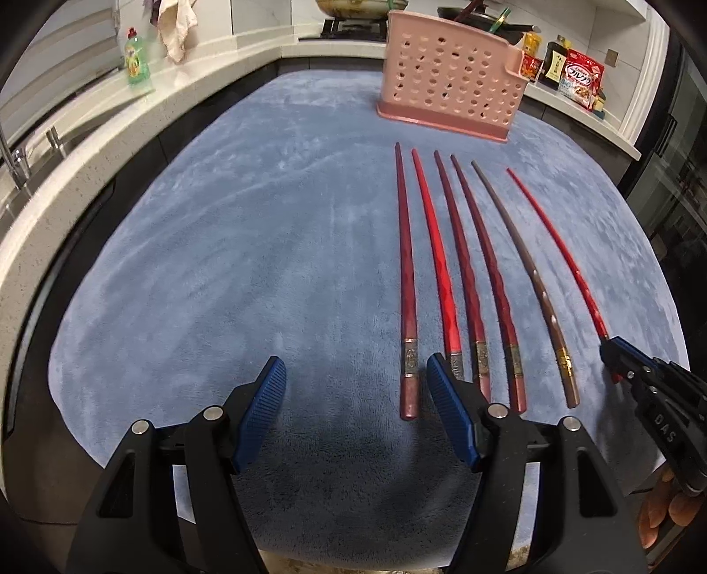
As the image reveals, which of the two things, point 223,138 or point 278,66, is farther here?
point 278,66

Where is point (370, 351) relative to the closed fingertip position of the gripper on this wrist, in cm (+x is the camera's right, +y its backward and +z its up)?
(0.8, -0.2, 0.3)

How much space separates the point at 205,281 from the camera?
0.148 meters

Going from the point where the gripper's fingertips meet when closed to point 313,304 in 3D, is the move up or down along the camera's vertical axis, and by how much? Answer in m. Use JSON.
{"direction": "up", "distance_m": 0.025}

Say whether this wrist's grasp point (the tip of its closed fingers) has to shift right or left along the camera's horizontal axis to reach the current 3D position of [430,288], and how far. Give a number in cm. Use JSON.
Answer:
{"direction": "right", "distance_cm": 4.4}

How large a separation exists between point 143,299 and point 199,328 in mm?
54

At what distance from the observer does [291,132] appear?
0.831ft

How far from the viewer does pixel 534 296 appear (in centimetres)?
15.8

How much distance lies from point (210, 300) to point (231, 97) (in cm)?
46.8

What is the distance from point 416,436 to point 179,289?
15.6 cm

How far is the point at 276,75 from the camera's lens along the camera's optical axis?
0.565m

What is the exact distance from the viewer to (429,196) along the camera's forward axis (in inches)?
7.82

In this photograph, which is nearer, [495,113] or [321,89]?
[495,113]

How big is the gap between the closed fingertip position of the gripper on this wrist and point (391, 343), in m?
0.021

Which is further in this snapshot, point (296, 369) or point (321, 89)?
point (321, 89)

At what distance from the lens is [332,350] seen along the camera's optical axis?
13.2 cm

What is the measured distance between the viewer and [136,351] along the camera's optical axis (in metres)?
0.119

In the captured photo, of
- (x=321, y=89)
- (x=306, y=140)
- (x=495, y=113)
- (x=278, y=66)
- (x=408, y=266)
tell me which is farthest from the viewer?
(x=278, y=66)

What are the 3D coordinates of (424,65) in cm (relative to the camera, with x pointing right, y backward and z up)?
(7.9, -22.3, 25.0)

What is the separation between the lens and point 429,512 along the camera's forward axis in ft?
0.292

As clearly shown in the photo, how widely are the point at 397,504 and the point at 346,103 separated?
415mm

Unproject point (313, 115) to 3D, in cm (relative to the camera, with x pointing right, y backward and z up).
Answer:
(-5.0, -28.2, 20.9)

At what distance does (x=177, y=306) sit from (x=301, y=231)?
0.303ft

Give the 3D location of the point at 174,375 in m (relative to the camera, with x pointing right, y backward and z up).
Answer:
(-0.095, -0.116, -0.047)

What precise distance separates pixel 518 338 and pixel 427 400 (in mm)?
71

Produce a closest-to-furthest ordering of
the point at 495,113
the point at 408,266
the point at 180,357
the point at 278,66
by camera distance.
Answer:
the point at 180,357
the point at 408,266
the point at 495,113
the point at 278,66

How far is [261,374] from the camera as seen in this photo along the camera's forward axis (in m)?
0.098
